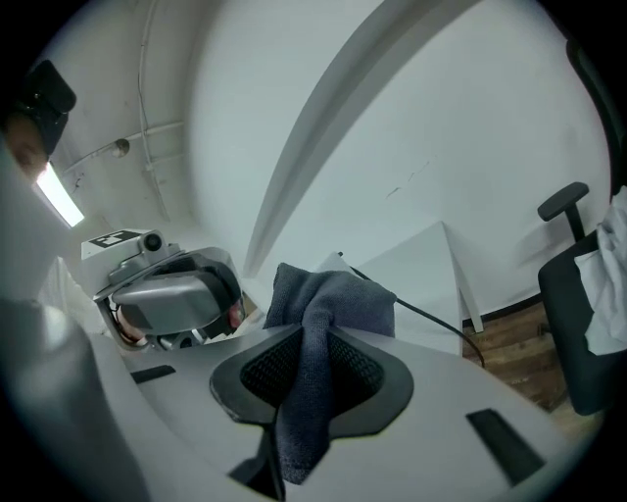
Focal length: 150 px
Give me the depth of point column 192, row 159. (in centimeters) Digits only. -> 125
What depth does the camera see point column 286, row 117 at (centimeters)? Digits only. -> 52
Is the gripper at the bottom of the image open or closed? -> Partly closed, around a cloth.
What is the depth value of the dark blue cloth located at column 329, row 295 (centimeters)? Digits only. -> 12
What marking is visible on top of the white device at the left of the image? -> There is a black and white square marker on top of it.
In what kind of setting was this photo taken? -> It was taken in an indoor room with pale walls, white furniture and a wood-look floor.
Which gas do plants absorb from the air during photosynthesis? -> Plants absorb carbon dioxide during photosynthesis.
